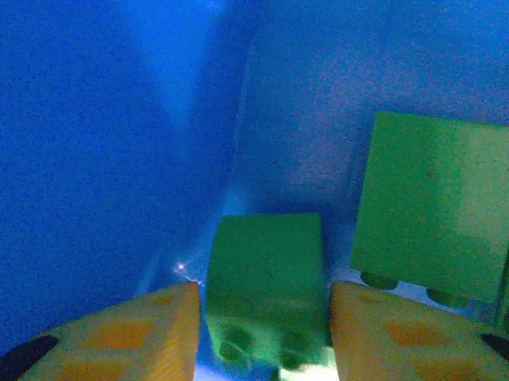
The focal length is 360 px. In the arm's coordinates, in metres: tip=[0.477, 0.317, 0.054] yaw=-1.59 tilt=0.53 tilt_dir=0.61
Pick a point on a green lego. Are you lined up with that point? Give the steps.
Green lego: at (267, 311)
Spot straight below the gripper: (264, 299)
Error right in the picture ≈ 0.003 m
Error up in the picture ≈ 0.001 m
Picture right, in the arm's axes = (cos(yaw), sin(yaw)) = (cos(-1.59), sin(-1.59)) = (-0.019, -1.000)
Picture up, in the arm's axes = (-sin(yaw), cos(yaw)) = (1.000, -0.019)
Move = error right · picture right + error up · picture up = 0.003 · (-0.019, -1.000) + 0.001 · (1.000, -0.019) = (0.001, -0.003) m
New position = tip + move = (0.477, 0.317) + (0.001, -0.003) = (0.478, 0.314) m
Distance to move = √(0.001² + (-0.003)²) = 0.003 m
Lined up (within 0.02 m)? 0.003 < 0.02, so yes
